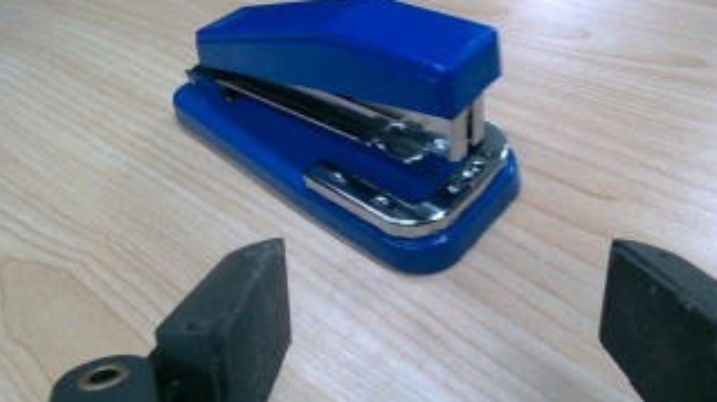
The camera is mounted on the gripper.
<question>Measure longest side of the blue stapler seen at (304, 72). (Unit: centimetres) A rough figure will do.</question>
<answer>~11 centimetres</answer>
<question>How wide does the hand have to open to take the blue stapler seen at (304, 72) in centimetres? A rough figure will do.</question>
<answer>~7 centimetres</answer>
